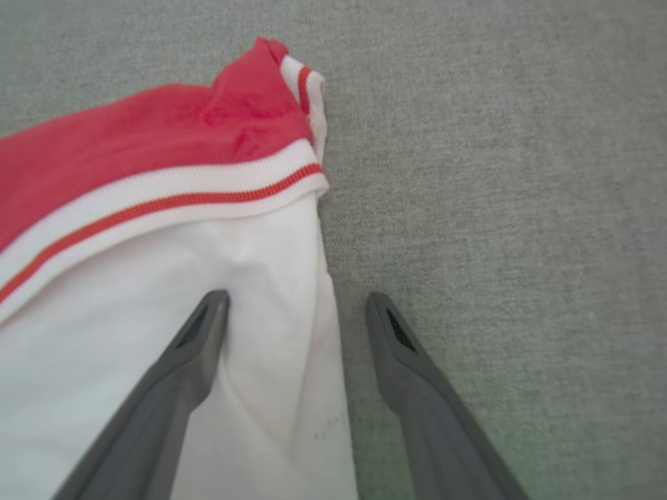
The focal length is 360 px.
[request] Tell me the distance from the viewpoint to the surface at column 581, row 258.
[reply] Maybe 103 mm.
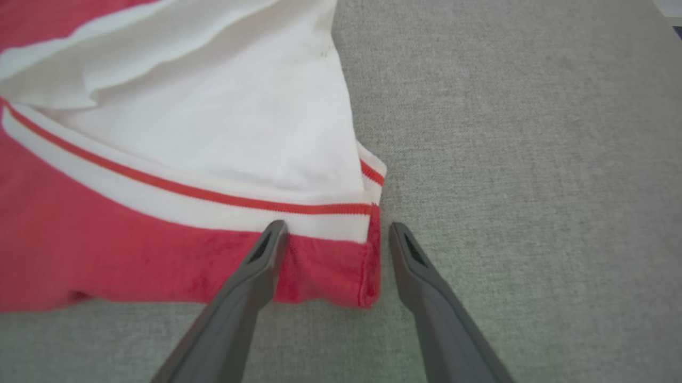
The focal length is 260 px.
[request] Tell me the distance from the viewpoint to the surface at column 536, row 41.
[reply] Maybe 142 mm.
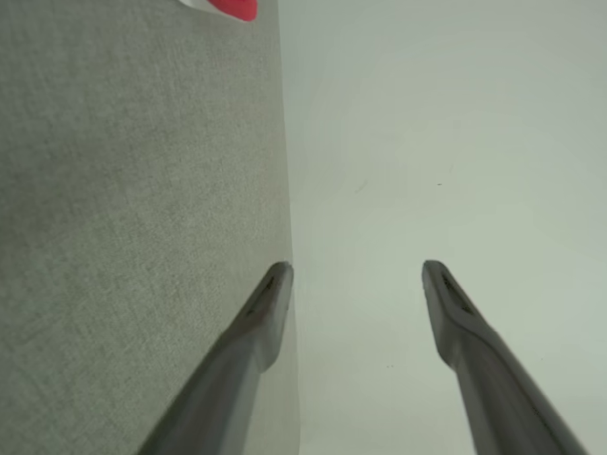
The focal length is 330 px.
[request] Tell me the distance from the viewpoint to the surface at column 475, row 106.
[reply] Maybe 505 mm.
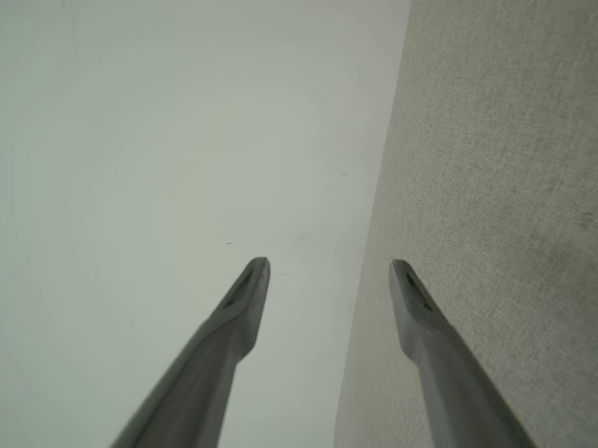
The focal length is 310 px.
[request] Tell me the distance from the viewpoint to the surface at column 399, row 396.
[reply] Maybe 257 mm.
